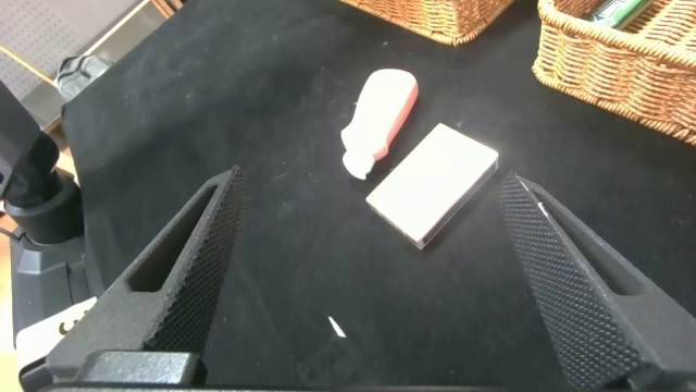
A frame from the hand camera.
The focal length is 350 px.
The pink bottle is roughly 0.05m across.
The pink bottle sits 0.33m from the camera.
